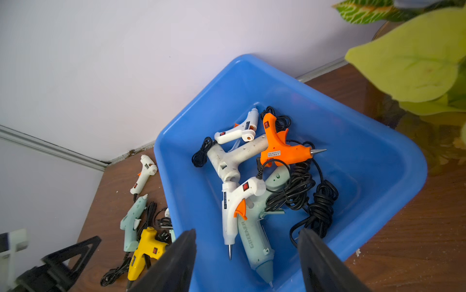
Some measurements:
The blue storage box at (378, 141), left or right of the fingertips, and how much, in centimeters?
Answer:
15.8 centimeters to the right.
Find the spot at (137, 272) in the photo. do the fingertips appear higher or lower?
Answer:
Higher.
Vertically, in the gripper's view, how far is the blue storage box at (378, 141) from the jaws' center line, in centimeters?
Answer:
0.8 centimeters up.
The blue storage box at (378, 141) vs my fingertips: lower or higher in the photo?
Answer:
Higher.
